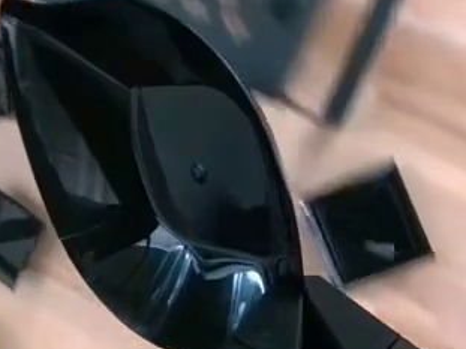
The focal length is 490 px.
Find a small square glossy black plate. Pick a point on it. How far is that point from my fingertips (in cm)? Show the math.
Where the fingertips would meet: at (306, 293), depth: about 10.9 cm
Small square glossy black plate: at (361, 216), depth: about 29.8 cm
Ahead = object depth - fingertip depth = 29.8 - 10.9 = 18.9 cm
Right of the fingertips: about 5.2 cm
Down from the fingertips: about -1.5 cm
Total distance = sqrt(ahead^2 + right^2 + down^2) = sqrt(18.9^2 + 5.2^2 + (-1.5)^2) = 19.7 cm
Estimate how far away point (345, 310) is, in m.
0.084
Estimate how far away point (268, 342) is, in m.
0.072
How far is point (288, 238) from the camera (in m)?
0.118
